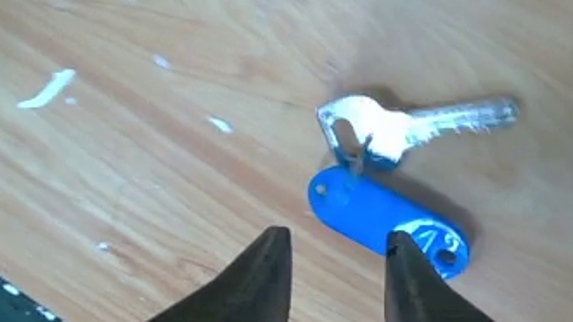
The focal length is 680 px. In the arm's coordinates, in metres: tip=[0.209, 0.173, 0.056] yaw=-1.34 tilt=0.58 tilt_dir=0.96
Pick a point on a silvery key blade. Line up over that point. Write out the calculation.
Silvery key blade: pixel (388, 132)
Going straight down, the gripper lands at: (403, 167)
Offset right in the picture ≈ -0.004 m
Offset up in the picture ≈ 0.010 m
Picture right, in the arm's axes = (cos(yaw), sin(yaw)) = (cos(-1.34), sin(-1.34)) = (0.229, -0.973)
Picture up, in the arm's axes = (-sin(yaw), cos(yaw)) = (0.973, 0.229)
Move = offset right · picture right + offset up · picture up = -0.004 · (0.229, -0.973) + 0.010 · (0.973, 0.229) = (0.009, 0.006) m
Target = tip + move = (0.209, 0.173) + (0.009, 0.006) = (0.218, 0.179) m
Length of the move = √(0.009² + 0.006²) = 0.011 m
Already lined up (within 0.02 m)? 0.011 < 0.02, so yes
